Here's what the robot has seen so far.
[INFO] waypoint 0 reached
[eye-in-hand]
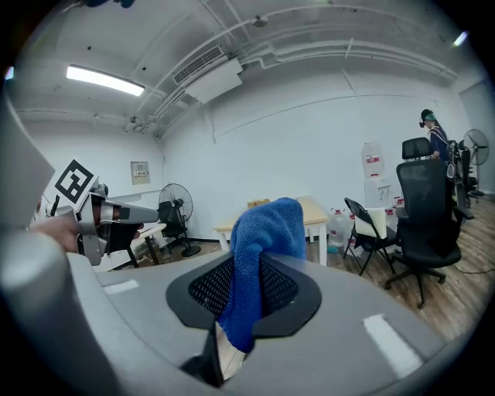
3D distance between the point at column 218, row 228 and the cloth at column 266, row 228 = 1.1 metres.
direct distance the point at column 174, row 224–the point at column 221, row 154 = 1.7 metres.
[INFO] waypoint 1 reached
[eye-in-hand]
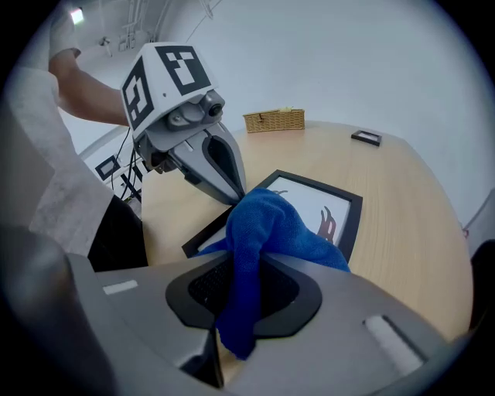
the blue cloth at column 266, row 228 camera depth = 0.1 metres.
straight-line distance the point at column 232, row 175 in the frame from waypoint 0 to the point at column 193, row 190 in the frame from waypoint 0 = 1.1 metres.
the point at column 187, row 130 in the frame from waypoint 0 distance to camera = 2.4 metres.
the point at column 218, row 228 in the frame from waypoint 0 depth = 1.1 metres.
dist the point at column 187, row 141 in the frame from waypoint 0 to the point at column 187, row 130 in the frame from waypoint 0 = 0.3 metres.
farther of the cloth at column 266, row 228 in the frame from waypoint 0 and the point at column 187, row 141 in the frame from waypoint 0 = The point at column 187, row 141 in the frame from waypoint 0.
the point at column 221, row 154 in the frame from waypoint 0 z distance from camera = 2.1 metres.
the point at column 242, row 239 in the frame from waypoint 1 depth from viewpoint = 0.1 metres.
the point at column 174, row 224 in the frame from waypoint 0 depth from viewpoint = 2.2 metres.
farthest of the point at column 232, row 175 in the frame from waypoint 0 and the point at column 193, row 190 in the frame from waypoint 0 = The point at column 193, row 190 in the frame from waypoint 0.
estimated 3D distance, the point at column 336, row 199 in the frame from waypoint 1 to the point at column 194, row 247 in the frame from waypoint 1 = 0.2 metres.
